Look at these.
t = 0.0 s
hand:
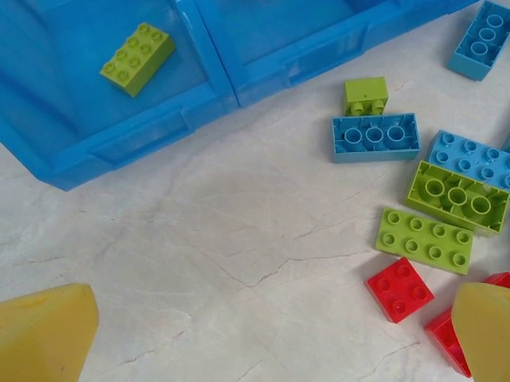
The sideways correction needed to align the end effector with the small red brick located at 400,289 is 8.4 cm to the right.
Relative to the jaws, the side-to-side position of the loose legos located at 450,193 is 12.8 cm to the right.
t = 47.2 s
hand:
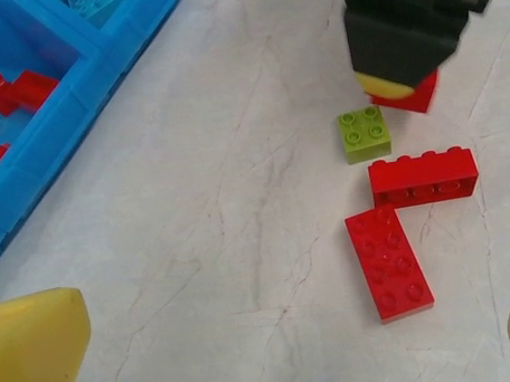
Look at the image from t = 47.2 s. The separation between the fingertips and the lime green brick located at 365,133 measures 22.1 cm.
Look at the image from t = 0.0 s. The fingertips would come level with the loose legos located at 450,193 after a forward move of 15.4 cm.
